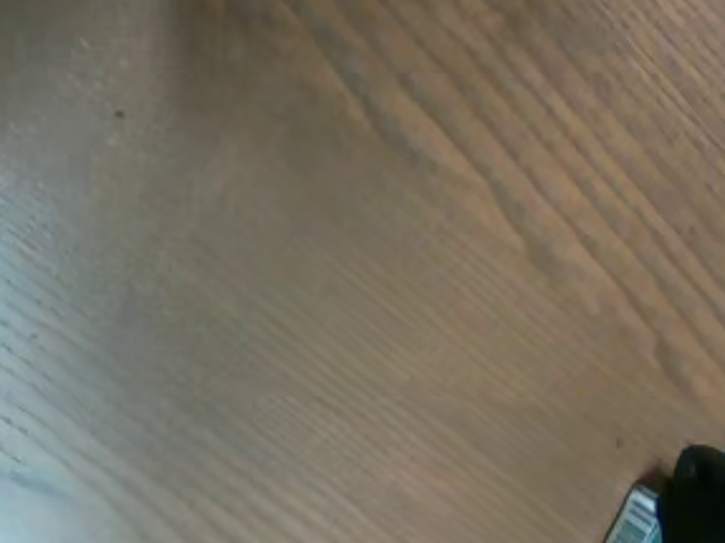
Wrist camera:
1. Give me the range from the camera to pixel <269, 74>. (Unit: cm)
I'd say 30.0 cm.
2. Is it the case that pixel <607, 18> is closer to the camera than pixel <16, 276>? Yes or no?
no
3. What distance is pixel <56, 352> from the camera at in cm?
29.2 cm or so.
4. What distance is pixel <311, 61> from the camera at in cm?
Roughly 30.5 cm from the viewpoint.
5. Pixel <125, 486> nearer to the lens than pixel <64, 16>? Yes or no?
no
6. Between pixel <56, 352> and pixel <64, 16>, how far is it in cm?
They're about 12.1 cm apart.
